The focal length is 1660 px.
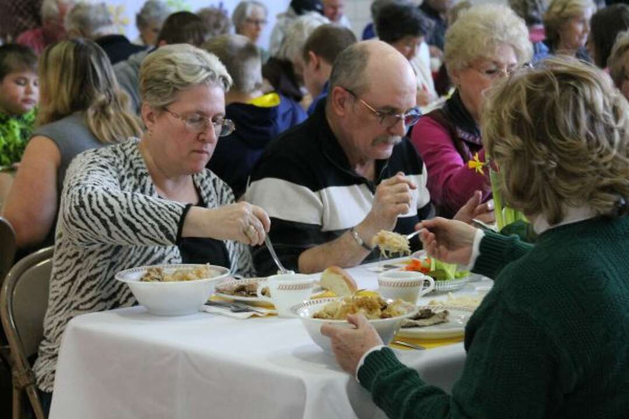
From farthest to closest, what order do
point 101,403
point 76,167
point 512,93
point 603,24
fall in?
1. point 603,24
2. point 76,167
3. point 101,403
4. point 512,93

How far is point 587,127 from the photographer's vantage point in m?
2.74

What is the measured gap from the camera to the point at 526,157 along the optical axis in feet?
9.06

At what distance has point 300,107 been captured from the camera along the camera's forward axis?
27.1ft

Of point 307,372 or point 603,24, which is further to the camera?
point 603,24

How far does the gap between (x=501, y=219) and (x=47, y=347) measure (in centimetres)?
130

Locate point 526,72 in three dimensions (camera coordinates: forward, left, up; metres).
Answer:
(2.87, -0.37, 0.24)

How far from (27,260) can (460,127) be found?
2171 millimetres

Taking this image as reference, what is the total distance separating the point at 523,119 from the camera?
9.10ft

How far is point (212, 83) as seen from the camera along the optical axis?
4.67 metres

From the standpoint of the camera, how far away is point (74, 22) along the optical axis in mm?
10655

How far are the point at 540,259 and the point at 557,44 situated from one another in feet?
24.9

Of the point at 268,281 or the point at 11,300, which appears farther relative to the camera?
the point at 11,300

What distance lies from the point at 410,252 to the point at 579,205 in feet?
7.33

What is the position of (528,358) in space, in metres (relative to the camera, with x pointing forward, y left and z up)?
(2.63, -0.34, -0.24)

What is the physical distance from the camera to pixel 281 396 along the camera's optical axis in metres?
3.07

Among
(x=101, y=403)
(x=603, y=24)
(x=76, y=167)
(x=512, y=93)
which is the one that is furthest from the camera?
(x=603, y=24)

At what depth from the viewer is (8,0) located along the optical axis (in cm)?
1271

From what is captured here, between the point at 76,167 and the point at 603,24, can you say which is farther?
the point at 603,24

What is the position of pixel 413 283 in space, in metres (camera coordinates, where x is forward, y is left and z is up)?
(3.89, -0.23, -0.17)

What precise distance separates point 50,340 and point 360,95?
4.44ft

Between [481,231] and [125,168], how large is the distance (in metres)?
1.17

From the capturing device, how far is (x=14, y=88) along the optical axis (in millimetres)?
8654
